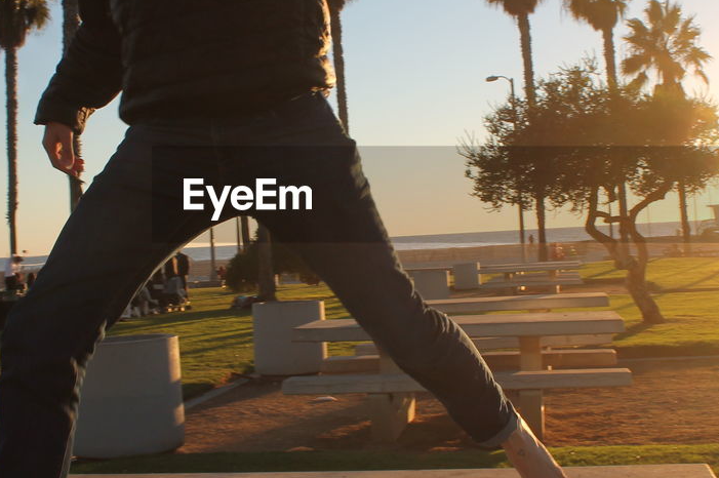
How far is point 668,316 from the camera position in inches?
572

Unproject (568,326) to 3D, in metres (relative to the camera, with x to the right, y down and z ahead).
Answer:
(1.42, 0.59, 6.38)

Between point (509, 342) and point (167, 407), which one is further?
point (509, 342)

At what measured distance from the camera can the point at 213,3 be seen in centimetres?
189

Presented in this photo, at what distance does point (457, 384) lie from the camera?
2046 mm

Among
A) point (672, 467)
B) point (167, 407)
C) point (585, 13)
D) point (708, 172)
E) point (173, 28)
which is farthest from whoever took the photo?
point (585, 13)

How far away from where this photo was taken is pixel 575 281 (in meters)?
18.5

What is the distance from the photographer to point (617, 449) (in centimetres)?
551

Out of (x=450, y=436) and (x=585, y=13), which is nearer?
(x=450, y=436)

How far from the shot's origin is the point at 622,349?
10.6 meters

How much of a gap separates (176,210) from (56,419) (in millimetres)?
488

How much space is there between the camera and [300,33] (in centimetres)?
195

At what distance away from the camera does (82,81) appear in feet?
7.48

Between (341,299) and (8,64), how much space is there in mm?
32666

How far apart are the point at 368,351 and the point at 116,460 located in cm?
236

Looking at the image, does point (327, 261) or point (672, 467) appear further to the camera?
point (672, 467)

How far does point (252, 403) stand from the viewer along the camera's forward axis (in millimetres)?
8652

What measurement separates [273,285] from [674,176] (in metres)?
9.56

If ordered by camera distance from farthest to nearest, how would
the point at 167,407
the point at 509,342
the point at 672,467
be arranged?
the point at 509,342 → the point at 167,407 → the point at 672,467

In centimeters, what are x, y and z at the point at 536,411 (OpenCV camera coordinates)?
(121, 118, 643)

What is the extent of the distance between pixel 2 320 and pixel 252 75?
1777cm

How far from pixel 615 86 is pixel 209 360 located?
312 inches

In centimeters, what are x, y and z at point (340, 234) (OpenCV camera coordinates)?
(-4, -1, 197)
